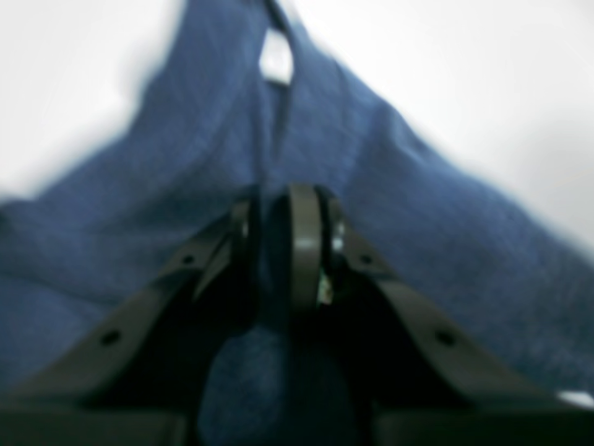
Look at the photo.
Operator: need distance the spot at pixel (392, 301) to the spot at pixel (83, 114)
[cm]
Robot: 16.5 cm
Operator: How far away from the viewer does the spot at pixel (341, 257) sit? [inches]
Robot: 3.5 in
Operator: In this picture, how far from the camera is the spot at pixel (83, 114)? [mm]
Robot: 157 mm
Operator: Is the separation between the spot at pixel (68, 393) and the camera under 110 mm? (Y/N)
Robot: Y
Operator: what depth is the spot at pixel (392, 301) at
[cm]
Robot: 7.0 cm
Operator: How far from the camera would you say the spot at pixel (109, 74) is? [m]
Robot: 0.160 m
